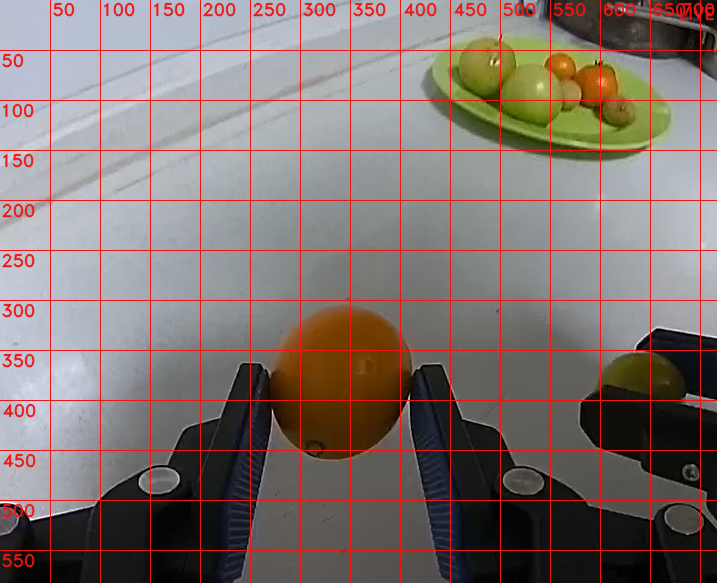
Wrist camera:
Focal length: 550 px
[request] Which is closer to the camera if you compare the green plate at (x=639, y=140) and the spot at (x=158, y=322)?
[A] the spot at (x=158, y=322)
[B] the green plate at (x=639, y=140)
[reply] [A]
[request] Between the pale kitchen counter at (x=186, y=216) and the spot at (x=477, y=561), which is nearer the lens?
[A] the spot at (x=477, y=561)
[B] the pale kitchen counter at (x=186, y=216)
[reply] [A]
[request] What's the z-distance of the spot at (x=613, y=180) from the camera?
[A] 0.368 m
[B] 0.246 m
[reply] [A]
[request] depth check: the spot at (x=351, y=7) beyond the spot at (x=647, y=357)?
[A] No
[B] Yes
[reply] [B]
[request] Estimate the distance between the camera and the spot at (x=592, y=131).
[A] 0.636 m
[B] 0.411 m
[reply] [B]
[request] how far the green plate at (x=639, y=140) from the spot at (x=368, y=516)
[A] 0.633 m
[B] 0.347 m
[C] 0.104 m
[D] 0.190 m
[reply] [B]
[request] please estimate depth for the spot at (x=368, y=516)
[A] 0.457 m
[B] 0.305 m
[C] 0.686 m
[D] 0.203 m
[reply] [D]
